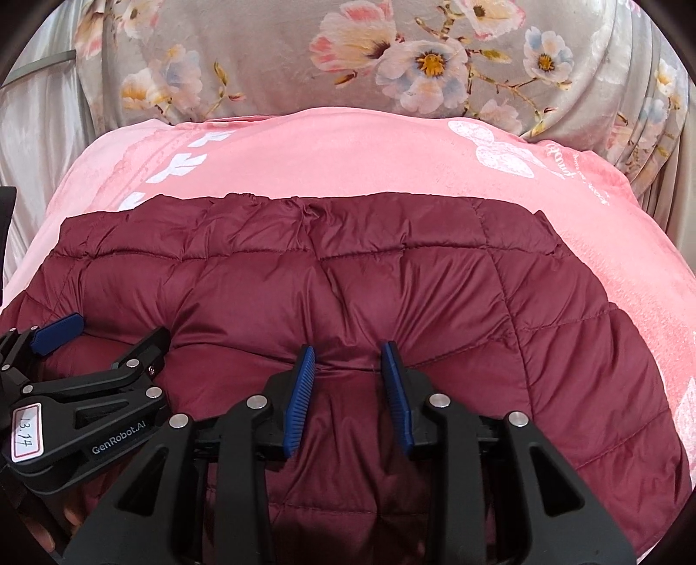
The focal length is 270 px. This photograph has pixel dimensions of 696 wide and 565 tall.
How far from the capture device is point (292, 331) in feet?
0.41

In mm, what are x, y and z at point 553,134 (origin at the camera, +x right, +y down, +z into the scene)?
(536, -384, 462)

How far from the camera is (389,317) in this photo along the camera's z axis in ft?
0.41

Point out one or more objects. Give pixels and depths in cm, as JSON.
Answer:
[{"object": "pink blanket", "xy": [348, 147], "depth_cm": 38.1}]

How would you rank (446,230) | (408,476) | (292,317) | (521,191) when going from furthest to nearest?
(521,191) → (446,230) → (292,317) → (408,476)

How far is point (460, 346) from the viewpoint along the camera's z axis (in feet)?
0.36

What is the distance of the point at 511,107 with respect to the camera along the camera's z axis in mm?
464

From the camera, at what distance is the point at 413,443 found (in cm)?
6.1

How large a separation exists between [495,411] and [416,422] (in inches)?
1.73

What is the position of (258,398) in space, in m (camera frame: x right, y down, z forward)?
(-0.029, 0.038, 0.076)

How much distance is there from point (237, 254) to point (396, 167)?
10.11 inches

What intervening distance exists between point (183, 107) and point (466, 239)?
73.6 centimetres

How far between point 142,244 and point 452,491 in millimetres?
212

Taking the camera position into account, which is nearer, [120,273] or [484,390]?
[484,390]

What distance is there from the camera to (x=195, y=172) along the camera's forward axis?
368mm

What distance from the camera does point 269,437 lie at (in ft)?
0.21

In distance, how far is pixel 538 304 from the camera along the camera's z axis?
0.12 m

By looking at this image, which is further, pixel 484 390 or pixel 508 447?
pixel 484 390
